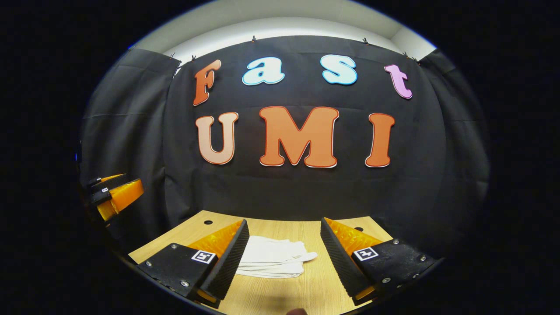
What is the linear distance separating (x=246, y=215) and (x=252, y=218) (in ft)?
0.140

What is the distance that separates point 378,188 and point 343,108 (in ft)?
1.751

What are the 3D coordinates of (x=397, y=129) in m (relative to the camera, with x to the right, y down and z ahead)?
(0.644, -0.199, 0.550)

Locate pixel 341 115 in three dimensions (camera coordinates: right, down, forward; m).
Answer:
(0.282, -0.242, 0.584)

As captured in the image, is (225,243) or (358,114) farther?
(358,114)

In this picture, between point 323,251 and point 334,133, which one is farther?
point 334,133

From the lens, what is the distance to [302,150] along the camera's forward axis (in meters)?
0.635

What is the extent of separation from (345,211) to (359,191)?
161 mm

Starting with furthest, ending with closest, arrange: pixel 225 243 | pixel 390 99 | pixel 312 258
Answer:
1. pixel 390 99
2. pixel 312 258
3. pixel 225 243

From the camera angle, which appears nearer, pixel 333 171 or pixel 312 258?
pixel 312 258

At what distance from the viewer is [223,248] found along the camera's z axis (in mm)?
83

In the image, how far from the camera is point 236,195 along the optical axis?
0.749m

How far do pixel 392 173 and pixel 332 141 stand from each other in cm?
43.9

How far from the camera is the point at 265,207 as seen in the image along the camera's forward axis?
29.10 inches

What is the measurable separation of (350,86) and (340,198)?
666mm

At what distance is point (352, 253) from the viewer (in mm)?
66

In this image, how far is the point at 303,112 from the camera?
1.974 feet

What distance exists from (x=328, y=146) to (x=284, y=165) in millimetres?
233

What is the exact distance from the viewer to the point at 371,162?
61.5cm

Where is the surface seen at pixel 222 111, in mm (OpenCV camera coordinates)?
(-309, -296, 653)

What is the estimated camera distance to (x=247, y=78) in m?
0.599

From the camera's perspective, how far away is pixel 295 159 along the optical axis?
648mm

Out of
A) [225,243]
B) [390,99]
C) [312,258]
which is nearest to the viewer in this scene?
[225,243]
